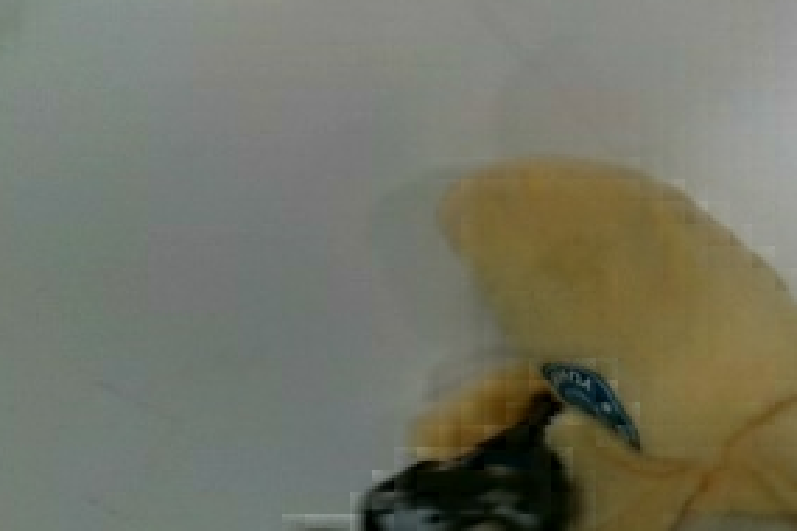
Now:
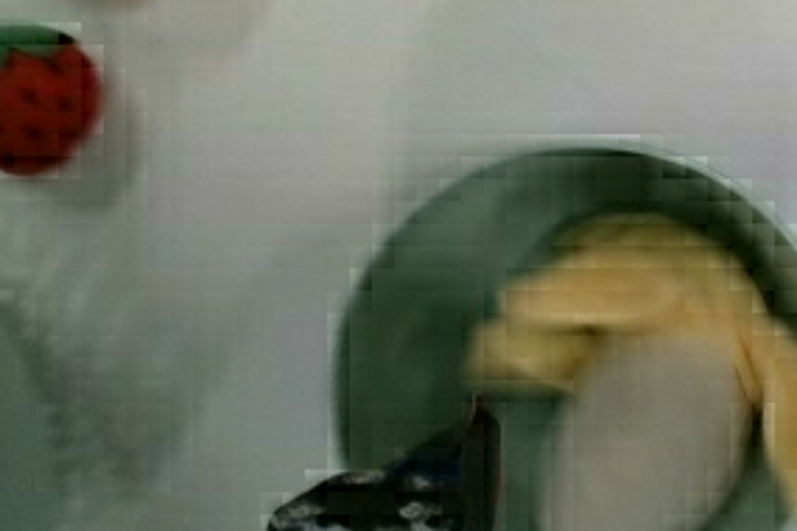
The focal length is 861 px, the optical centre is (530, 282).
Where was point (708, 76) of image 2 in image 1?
out of view
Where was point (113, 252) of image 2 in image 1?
out of view
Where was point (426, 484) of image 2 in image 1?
on the gripper
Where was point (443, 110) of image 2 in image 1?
out of view
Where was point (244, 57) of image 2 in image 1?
out of view
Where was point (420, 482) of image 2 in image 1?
on the gripper
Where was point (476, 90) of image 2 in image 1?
out of view
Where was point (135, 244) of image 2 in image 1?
out of view
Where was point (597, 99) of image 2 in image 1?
out of view
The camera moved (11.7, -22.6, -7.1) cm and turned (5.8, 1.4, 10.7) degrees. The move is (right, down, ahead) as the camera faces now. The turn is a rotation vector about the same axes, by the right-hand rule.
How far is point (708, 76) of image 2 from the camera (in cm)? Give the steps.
Match in image 1: out of view, so can't triangulate
Depth by eye ≈ 28.1 cm
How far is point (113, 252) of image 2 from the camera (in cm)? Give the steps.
Match in image 1: out of view, so can't triangulate
Depth by eye ≈ 28.7 cm
